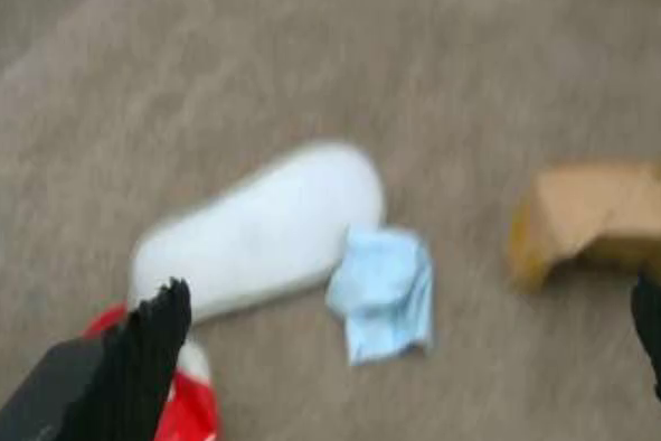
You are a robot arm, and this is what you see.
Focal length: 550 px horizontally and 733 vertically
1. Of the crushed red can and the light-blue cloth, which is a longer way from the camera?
the light-blue cloth
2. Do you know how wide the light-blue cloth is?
roughly 9.8 cm
